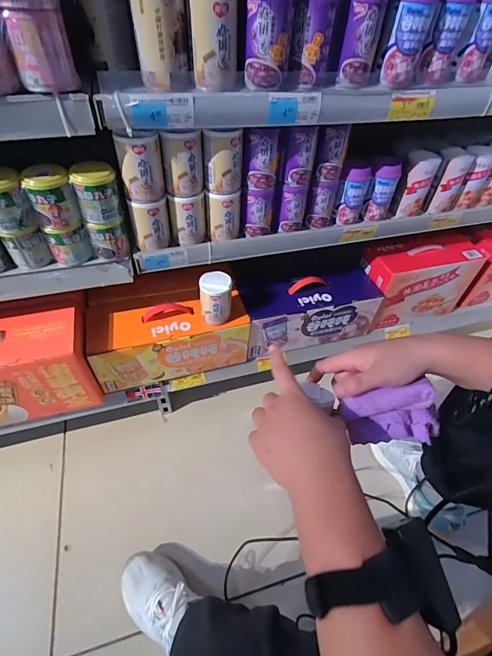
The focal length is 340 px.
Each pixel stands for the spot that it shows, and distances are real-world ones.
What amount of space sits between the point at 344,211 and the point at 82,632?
0.94 metres

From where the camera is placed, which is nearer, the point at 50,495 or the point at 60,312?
the point at 60,312

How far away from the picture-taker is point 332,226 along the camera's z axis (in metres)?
0.67

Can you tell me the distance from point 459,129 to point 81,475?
112.5 centimetres

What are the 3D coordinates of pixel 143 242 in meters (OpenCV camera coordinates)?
(-0.180, -0.151, 0.595)

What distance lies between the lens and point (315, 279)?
78.5 cm

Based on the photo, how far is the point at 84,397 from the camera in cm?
70.8

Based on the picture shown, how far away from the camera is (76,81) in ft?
1.37

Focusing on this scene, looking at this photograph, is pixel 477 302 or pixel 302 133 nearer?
pixel 302 133

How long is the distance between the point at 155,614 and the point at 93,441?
0.38 m

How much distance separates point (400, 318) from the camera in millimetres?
908

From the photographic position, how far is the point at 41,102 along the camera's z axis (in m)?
0.41

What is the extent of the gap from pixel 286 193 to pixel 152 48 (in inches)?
11.12

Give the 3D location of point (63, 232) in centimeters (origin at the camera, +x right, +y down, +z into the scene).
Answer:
(-28.9, -15.1, 53.4)

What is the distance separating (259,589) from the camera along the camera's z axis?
0.69m

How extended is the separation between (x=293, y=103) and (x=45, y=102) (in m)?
0.32

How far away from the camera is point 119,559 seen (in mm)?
701

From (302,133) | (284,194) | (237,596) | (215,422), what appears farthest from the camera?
(215,422)

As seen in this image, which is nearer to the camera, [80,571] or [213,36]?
[213,36]

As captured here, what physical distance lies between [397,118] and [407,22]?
0.11m

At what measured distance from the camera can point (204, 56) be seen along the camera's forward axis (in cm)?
43.0

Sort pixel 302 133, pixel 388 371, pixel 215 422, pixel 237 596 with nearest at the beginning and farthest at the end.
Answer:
1. pixel 388 371
2. pixel 302 133
3. pixel 237 596
4. pixel 215 422

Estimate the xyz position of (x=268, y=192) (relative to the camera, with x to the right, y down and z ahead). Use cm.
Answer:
(3.8, -23.6, 58.5)
